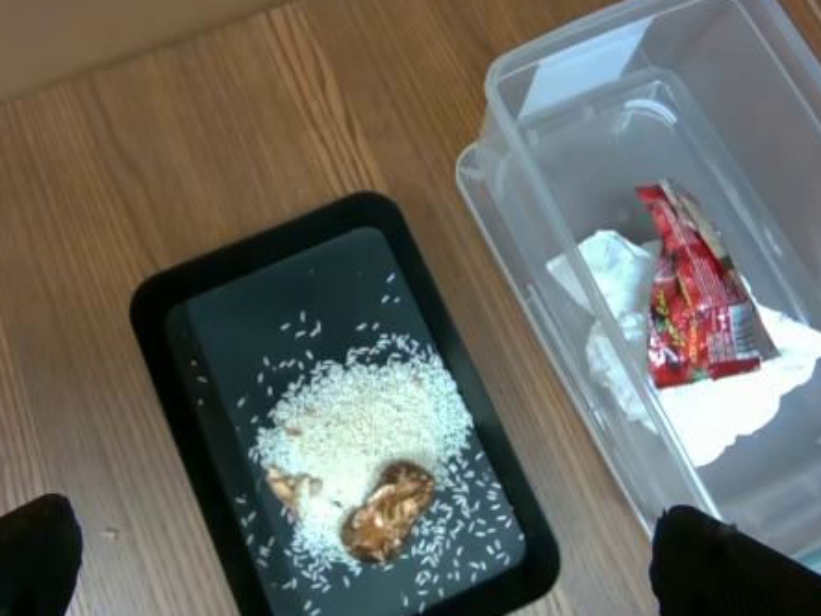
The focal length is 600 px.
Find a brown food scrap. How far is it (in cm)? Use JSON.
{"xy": [380, 522], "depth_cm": 38.0}
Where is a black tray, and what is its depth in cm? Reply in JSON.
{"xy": [323, 266], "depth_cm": 42.3}
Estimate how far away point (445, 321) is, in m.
0.42
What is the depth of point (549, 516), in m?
0.39
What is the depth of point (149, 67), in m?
0.45
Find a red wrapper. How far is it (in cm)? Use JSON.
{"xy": [707, 336], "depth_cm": 35.9}
